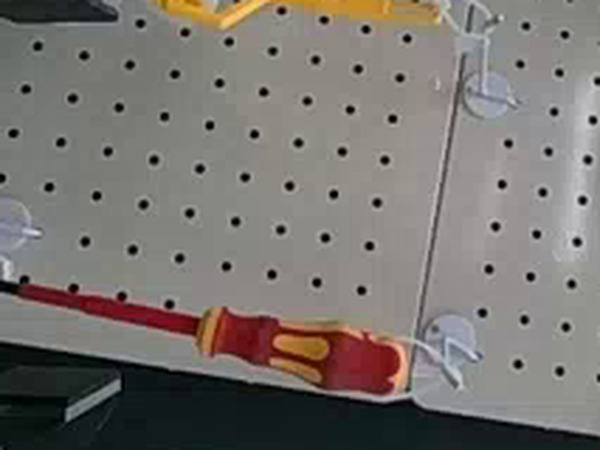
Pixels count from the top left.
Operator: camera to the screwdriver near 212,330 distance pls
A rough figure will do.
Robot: Around 30 centimeters.
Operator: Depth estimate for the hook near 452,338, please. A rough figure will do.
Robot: Close to 39 centimeters.
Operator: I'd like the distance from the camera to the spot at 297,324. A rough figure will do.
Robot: The camera is 30 centimeters from the spot at 297,324.
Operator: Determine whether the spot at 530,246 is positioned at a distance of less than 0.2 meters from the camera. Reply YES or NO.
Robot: NO
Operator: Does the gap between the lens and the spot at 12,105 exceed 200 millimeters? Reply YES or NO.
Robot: YES
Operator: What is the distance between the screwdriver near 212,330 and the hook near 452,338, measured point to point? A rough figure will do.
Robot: About 17 centimeters.
